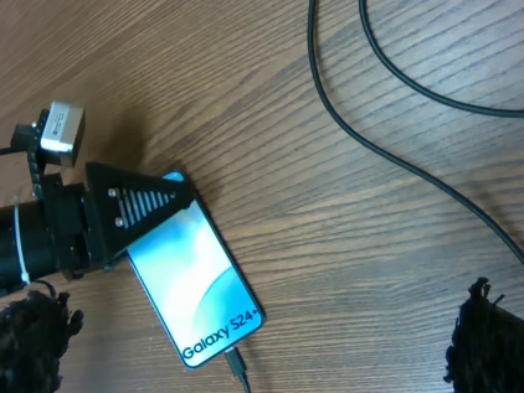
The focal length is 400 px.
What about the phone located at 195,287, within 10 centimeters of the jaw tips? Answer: no
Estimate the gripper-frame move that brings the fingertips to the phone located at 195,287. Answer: 6.3 centimeters to the left, 17.4 centimeters down and 21.2 centimeters forward
